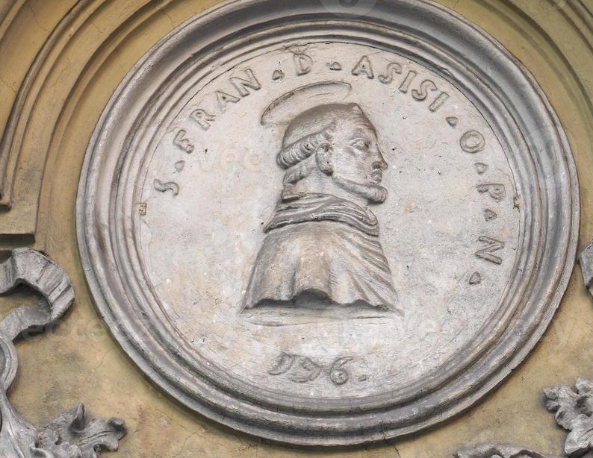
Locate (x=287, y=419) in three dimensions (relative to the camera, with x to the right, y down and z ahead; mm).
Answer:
(-33, 727, 12801)

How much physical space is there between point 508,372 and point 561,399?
0.28 m

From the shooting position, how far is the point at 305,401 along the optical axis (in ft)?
42.3

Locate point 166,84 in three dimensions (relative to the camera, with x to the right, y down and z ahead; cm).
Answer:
(-57, -63, 1454)

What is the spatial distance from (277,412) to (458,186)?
5.46 feet

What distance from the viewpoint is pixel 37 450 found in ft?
41.3

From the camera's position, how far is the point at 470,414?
1295 centimetres

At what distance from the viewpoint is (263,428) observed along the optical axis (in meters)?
12.8

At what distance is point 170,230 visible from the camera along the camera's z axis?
14.0 meters

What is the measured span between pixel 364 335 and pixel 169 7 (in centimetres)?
216

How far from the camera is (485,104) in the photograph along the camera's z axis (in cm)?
1441

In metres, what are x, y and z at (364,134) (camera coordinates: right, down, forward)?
(0.29, -0.40, 14.28)

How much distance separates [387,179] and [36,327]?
1.77m

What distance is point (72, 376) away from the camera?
13134 mm

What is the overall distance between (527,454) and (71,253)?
7.39ft

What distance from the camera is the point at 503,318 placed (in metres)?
13.3

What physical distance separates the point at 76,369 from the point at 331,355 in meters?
1.00

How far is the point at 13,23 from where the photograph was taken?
13976 mm
